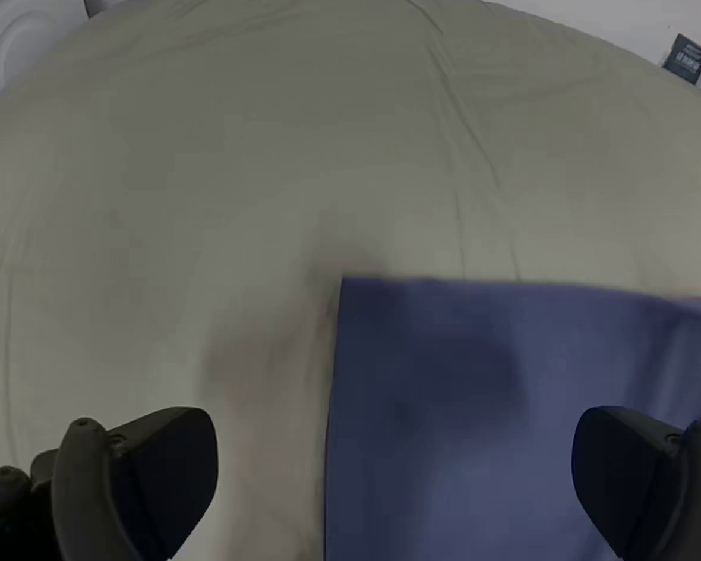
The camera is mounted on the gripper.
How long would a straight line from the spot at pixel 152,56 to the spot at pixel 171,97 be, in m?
Roughly 0.129 metres.

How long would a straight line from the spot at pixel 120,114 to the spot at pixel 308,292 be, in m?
Roughly 0.274 metres.

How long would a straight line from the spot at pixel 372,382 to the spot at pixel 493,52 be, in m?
Roughly 0.356 metres.

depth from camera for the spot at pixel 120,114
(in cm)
I'd say 25.8 centimetres.

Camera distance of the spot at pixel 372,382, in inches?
Depth: 6.3 inches.

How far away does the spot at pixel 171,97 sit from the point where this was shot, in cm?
Around 26.2 centimetres.

